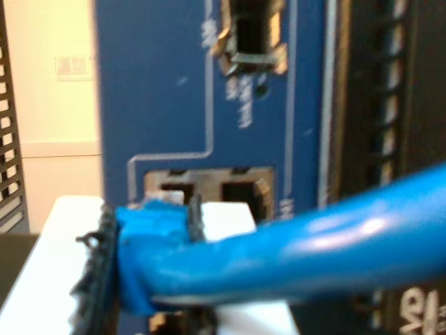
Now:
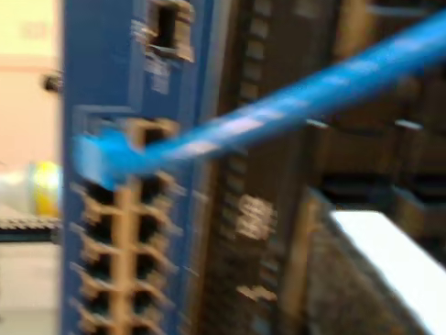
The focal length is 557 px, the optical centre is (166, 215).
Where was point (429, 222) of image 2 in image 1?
out of view
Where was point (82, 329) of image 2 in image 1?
out of view
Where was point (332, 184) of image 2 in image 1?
out of view
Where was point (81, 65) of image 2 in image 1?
[131, 97]
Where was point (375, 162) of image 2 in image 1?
out of view
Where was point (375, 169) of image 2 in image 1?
out of view
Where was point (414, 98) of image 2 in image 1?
out of view
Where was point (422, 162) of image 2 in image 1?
out of view
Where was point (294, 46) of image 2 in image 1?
out of view
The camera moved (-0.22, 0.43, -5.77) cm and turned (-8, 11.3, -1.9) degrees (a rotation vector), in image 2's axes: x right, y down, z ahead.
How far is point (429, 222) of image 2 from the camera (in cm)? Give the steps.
Same point in image 1: out of view, so can't triangulate
Estimated depth ≈ 17.4 cm
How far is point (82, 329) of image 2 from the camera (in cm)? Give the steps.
Same point in image 1: out of view, so can't triangulate
Estimated depth ≈ 19.4 cm
